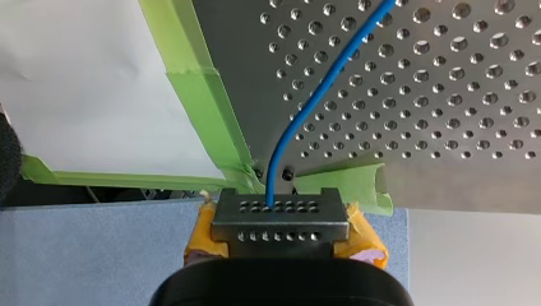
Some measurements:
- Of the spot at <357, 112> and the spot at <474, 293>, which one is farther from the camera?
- The spot at <474, 293>
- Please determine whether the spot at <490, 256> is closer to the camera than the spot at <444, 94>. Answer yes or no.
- No
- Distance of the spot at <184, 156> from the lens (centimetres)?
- ~37.8 centimetres
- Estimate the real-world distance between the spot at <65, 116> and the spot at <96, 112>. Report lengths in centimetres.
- ~4.5 centimetres
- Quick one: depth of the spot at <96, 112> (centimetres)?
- ~36.3 centimetres
